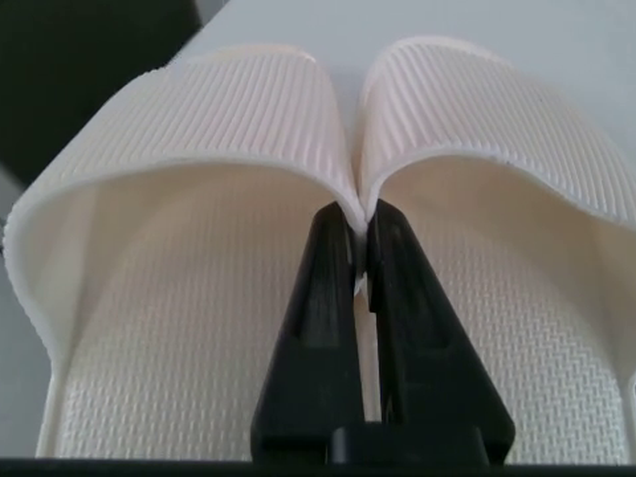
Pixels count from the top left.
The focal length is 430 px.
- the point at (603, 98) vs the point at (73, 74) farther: The point at (73, 74).
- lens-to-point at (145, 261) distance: 8.3 inches.
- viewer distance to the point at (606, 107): 12.8 inches.
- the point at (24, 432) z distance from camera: 41.2 inches.
